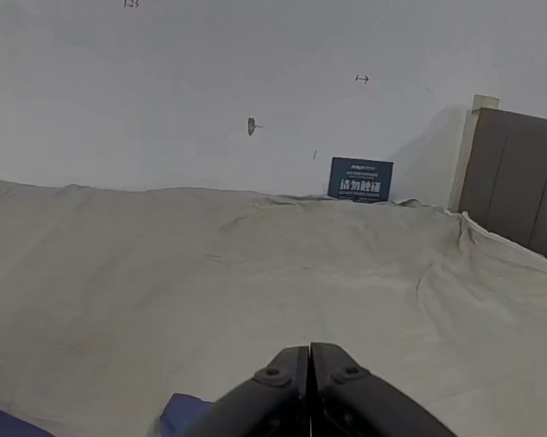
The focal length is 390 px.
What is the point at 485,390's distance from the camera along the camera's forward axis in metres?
0.36

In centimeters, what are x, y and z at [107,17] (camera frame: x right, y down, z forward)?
(-42.4, -48.3, 82.8)

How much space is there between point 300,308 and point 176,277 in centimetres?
18.6

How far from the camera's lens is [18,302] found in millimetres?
437

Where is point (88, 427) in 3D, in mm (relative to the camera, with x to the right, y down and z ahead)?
(-168, 188, 297)

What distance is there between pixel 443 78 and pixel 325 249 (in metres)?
0.63

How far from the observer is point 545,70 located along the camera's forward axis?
3.142 feet

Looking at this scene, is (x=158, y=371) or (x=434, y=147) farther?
(x=434, y=147)

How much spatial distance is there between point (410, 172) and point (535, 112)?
480 millimetres

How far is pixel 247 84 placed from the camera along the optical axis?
920 millimetres

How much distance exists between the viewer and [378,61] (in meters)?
0.92

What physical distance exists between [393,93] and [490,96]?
31.8 cm

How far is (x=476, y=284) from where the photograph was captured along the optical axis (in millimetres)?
570

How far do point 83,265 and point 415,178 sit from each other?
871 mm

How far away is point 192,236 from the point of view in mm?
694

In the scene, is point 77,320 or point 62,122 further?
point 62,122

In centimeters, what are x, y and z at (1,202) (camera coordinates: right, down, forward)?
(-60.6, -2.0, 73.6)

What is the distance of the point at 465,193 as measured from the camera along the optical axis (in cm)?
93.7

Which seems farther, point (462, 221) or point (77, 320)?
point (462, 221)

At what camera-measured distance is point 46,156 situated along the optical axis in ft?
3.06

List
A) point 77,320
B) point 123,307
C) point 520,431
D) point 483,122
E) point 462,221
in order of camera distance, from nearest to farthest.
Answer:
point 520,431, point 77,320, point 123,307, point 462,221, point 483,122

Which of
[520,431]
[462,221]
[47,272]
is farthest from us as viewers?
[462,221]

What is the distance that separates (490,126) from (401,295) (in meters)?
0.56
